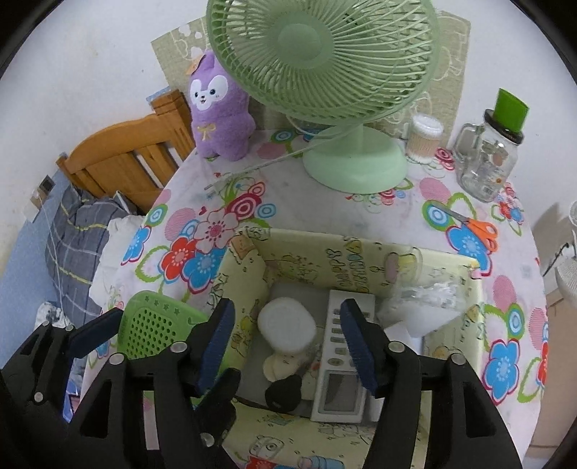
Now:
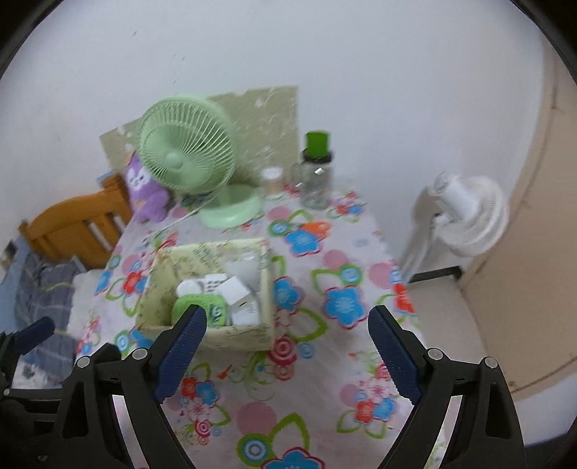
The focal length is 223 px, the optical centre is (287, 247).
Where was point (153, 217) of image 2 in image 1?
[226, 152]
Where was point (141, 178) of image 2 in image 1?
[212, 92]
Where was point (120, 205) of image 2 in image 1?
[178, 133]
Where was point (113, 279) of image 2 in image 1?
[149, 245]
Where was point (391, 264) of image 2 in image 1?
[545, 313]
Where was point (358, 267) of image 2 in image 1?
[522, 311]
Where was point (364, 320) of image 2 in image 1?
[512, 393]
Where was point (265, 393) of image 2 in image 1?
out of view
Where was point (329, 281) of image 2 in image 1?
[496, 329]
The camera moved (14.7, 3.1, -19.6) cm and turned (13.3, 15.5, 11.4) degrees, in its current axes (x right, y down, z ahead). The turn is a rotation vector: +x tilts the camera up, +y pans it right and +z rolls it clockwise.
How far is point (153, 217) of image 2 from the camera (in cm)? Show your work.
In image 1: (226, 152)
Lens distortion: too large to triangulate
Estimated depth ≈ 55.0 cm
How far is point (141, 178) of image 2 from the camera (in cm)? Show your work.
In image 1: (212, 92)
Lens distortion: too large to triangulate
Estimated depth ≈ 48.7 cm
